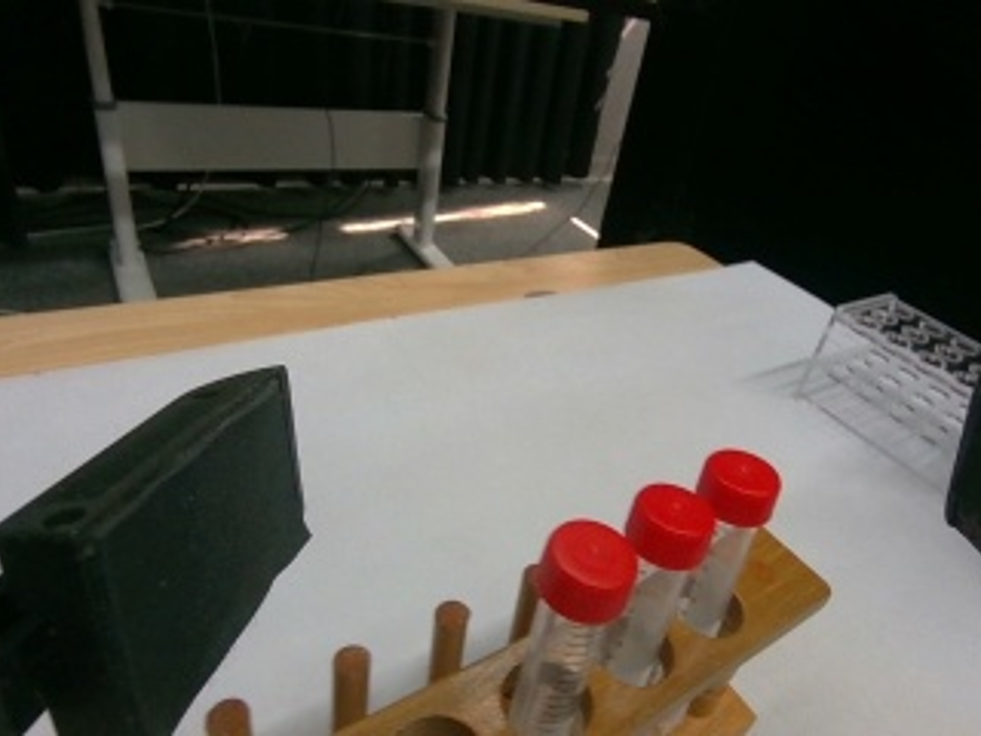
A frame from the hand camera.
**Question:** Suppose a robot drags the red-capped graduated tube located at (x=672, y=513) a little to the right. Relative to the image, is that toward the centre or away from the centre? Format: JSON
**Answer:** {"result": "away from the centre"}

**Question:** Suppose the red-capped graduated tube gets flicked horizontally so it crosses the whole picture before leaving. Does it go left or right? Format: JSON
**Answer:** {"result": "left"}

